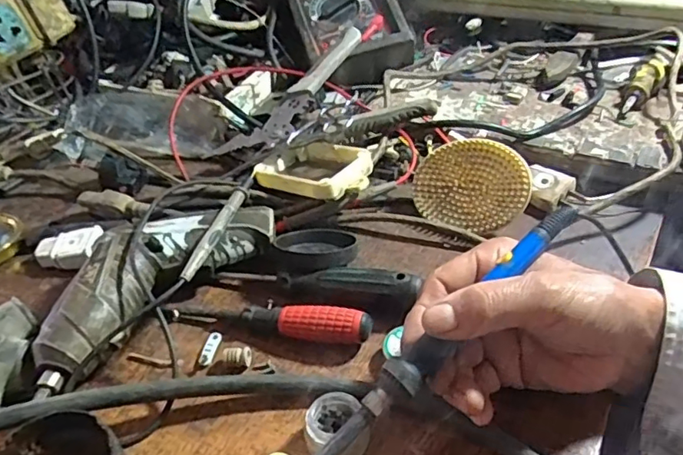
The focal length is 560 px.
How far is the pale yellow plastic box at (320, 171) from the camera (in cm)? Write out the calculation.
Opposite edges: (254, 166), (369, 183)
Physical size ≈ 9.8 cm
Size in the image = √((369 − 254)² + (183 − 166)²) = 116 px
Depth = focal length × physical size / size in the image = 560 × 9.8 / 116 = 47.3 cm
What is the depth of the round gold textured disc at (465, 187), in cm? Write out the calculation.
Opposite edges: (412, 185), (532, 185)
Physical size ≈ 9.6 cm
Size in the image = 532 − 412 = 120 px
Depth = focal length × physical size / size in the image = 560 × 9.6 / 120 = 44.8 cm
